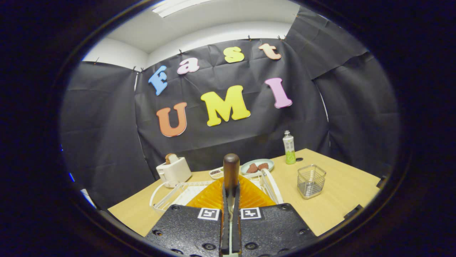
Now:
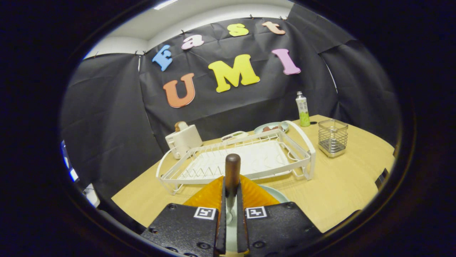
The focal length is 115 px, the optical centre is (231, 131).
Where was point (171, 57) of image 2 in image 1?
[166, 81]
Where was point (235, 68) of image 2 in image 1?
[227, 101]
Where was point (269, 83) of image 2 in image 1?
[259, 118]
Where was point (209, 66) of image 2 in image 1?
[202, 97]
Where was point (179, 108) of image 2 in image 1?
[171, 137]
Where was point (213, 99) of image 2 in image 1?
[204, 132]
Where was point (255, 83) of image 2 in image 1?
[245, 118]
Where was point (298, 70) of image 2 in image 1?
[290, 103]
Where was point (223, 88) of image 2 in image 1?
[214, 122]
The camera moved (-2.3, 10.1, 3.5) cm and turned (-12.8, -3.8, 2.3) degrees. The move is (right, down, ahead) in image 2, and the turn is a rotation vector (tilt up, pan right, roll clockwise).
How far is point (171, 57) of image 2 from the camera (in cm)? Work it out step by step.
Match in image 1: (166, 81)
Lens distortion: too large to triangulate
Depth ≈ 77.1 cm
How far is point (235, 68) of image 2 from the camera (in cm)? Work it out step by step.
Match in image 1: (227, 101)
Lens distortion: too large to triangulate
Depth ≈ 78.1 cm
